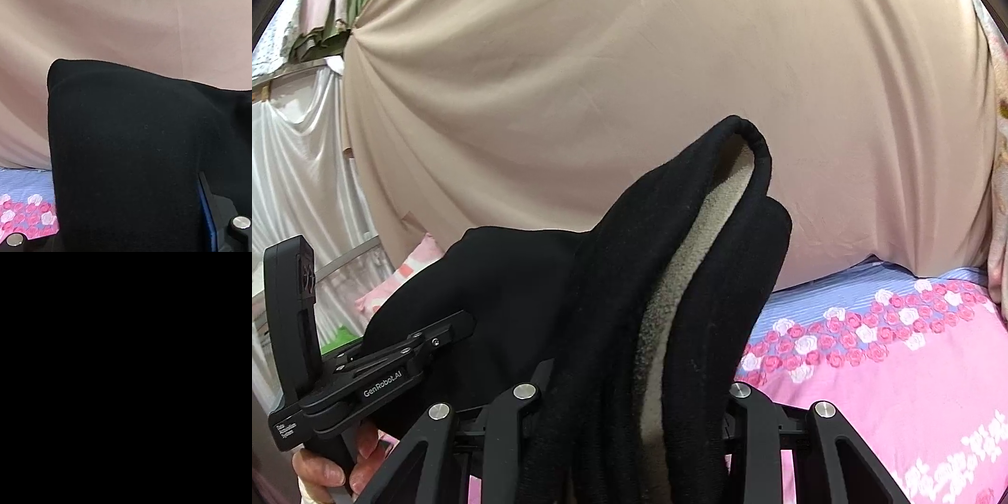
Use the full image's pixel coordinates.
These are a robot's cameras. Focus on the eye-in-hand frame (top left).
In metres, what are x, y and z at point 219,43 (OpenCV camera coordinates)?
(0.152, -0.137, 0.346)

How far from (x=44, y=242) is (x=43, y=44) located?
338 mm

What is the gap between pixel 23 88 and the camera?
1.312 ft

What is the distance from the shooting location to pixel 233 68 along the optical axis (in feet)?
1.221

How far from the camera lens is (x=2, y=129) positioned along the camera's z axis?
0.487 meters

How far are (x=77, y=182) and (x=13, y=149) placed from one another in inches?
20.48

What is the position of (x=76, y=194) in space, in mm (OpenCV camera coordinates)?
(-19, 25, 81)

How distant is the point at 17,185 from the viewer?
1.812ft

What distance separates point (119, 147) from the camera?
91 mm

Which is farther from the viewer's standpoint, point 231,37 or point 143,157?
point 231,37

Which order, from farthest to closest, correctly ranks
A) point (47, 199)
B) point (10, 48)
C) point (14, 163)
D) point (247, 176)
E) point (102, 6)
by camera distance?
point (14, 163)
point (47, 199)
point (10, 48)
point (102, 6)
point (247, 176)

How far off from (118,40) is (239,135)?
0.854 ft

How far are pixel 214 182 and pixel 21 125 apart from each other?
46.2 centimetres

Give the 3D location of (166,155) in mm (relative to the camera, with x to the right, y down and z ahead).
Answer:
(17, 13, 96)

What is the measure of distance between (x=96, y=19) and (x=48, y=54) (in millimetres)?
98

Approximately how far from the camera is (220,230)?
0.071 m

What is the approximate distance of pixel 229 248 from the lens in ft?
0.211

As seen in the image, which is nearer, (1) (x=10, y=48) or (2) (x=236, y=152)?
(2) (x=236, y=152)

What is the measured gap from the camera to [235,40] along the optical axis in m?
0.344

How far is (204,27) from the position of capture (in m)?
0.330

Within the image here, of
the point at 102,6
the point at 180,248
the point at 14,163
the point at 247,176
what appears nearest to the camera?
the point at 180,248

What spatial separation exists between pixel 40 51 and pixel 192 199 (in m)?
0.349

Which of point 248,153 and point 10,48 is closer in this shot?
point 248,153
